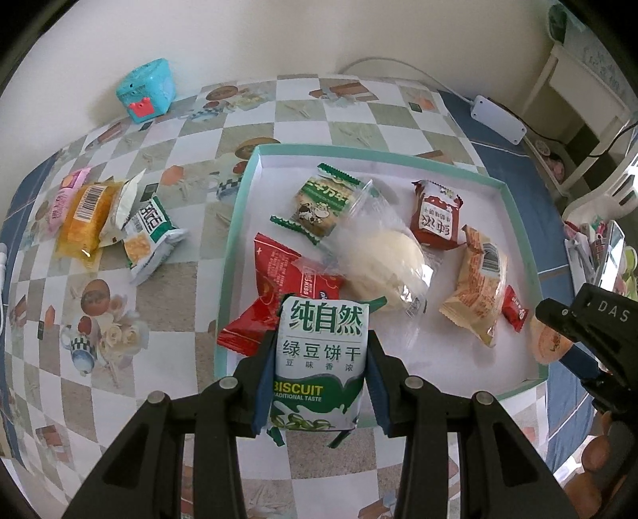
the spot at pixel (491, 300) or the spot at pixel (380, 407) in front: The spot at pixel (380, 407).
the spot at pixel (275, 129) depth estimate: 25.7 centimeters.
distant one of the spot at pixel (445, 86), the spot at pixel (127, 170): The spot at pixel (445, 86).
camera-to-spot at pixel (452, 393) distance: 16.7 centimeters.
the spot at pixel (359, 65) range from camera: 30.6 centimeters.
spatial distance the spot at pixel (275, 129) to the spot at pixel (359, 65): 23.1 centimeters.
